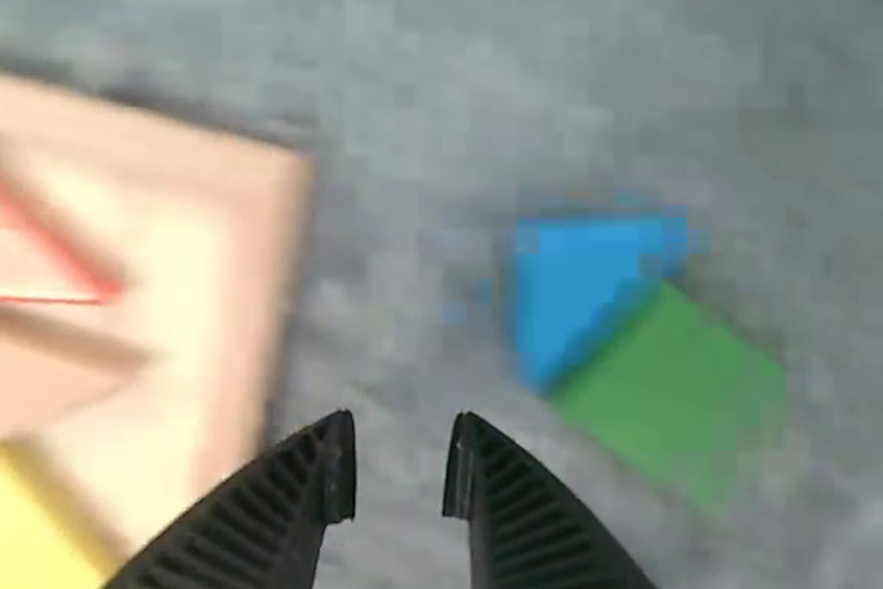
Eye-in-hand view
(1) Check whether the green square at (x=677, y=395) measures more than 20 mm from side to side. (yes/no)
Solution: yes
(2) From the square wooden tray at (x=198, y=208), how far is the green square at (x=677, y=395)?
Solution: The distance is about 108 mm.
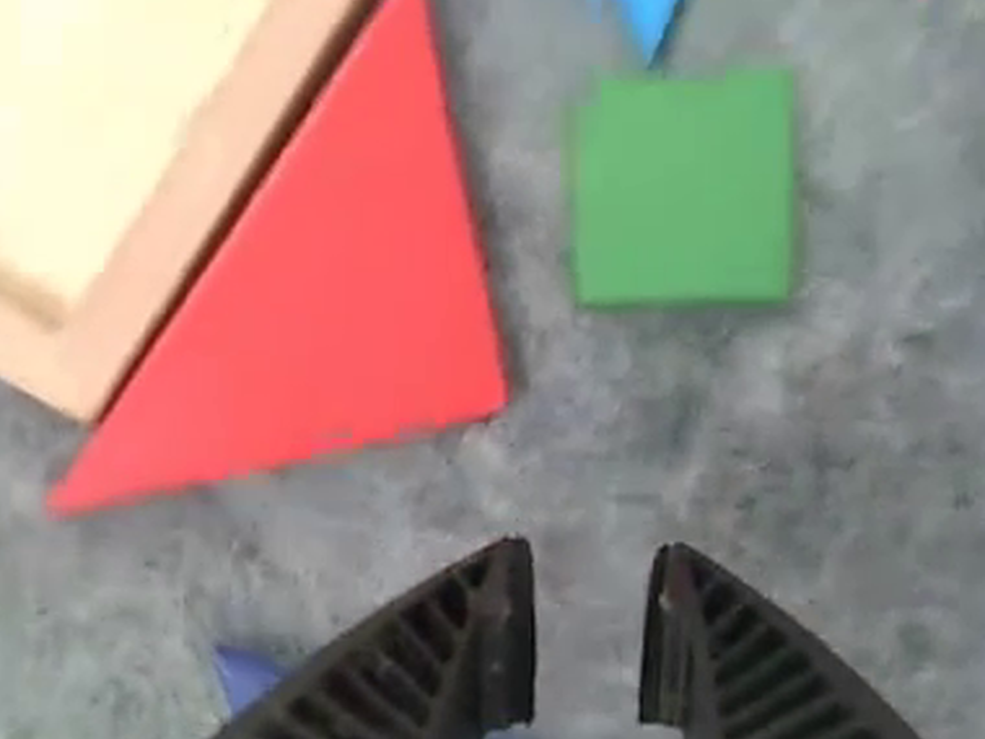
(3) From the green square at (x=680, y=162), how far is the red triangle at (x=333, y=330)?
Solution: The distance is about 61 mm.
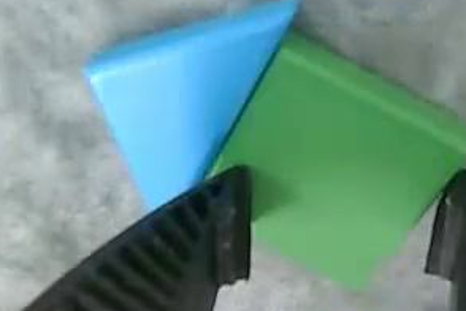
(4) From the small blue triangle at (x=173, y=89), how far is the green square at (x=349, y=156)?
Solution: The distance is about 30 mm.
